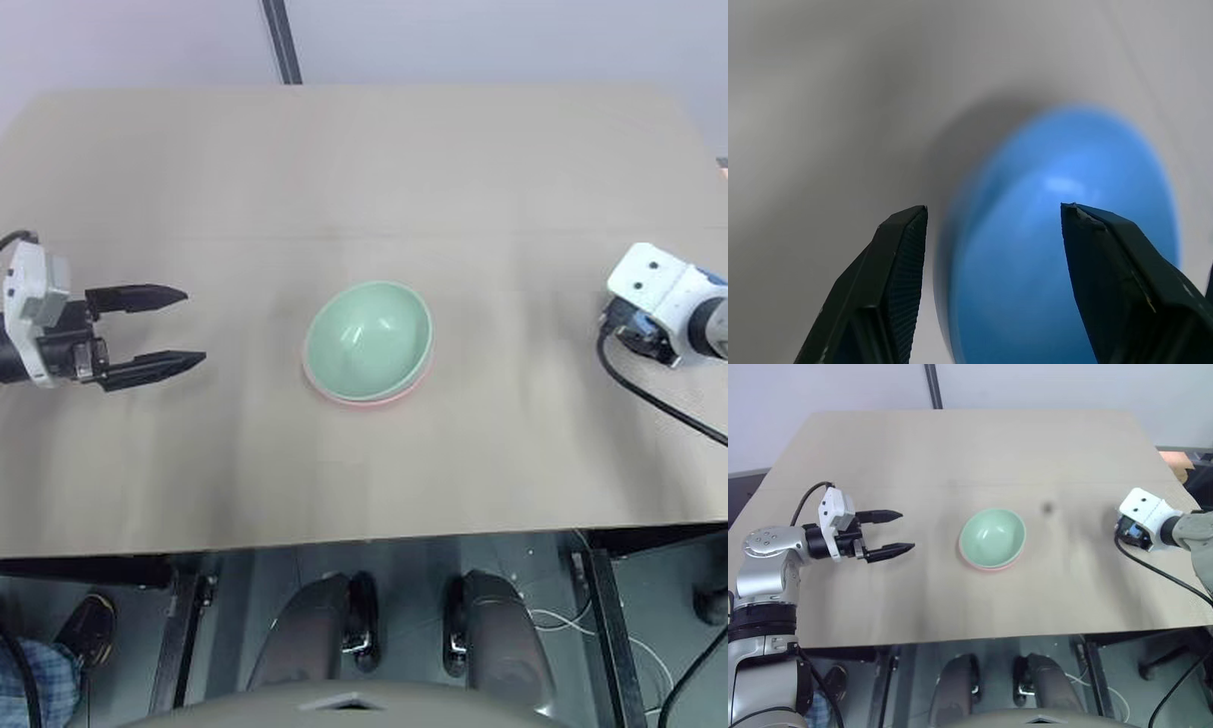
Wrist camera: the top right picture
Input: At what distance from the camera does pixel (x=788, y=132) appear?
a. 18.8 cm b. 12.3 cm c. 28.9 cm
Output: b.
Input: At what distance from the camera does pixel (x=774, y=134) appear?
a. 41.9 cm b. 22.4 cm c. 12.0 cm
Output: c.
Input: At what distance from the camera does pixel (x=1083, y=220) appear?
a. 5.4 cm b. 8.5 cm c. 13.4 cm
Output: b.
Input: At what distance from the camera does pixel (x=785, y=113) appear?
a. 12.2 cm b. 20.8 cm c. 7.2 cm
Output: a.
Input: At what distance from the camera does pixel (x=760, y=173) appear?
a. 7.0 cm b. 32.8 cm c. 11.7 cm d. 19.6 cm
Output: c.
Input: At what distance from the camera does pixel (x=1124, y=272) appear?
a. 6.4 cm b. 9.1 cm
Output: a.
